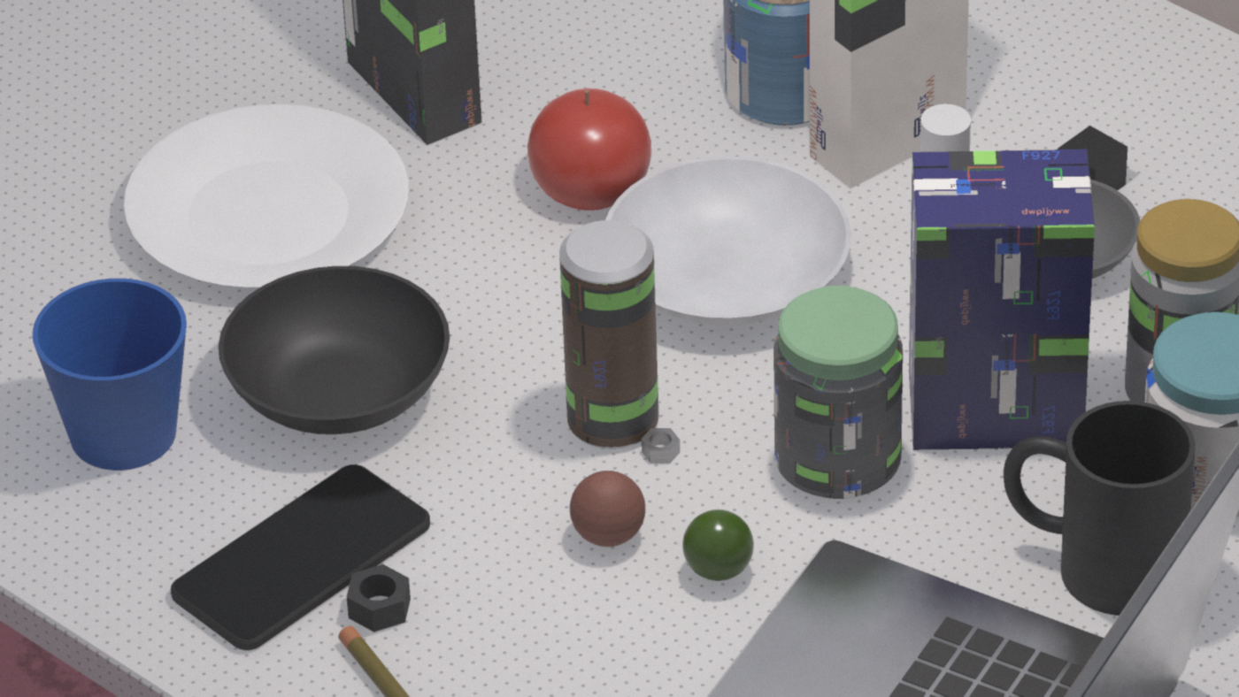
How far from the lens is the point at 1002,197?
2.69 metres

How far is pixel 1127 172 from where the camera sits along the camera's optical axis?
9.723 ft

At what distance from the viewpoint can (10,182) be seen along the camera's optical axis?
2986 millimetres

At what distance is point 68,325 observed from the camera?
9.155ft

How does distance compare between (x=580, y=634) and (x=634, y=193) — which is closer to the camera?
(x=580, y=634)

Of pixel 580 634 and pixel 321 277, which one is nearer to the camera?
pixel 580 634

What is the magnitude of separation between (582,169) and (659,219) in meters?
0.06

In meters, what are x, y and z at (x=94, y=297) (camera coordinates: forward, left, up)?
(2.792, 0.302, 0.029)

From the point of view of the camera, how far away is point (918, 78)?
2941 mm

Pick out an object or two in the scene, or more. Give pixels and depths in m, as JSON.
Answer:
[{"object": "bowl", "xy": [334, 348], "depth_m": 2.856}, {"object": "phone", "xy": [299, 556], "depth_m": 2.721}]

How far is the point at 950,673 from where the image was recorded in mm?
2632

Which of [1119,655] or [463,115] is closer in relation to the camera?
[1119,655]

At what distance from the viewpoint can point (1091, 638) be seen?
2.65m

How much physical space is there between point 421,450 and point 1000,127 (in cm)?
44.8

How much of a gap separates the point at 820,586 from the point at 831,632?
36mm

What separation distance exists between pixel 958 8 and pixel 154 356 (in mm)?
530

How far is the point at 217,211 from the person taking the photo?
2.95 meters

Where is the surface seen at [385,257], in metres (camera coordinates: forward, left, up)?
(2.923, 0.141, 0.055)
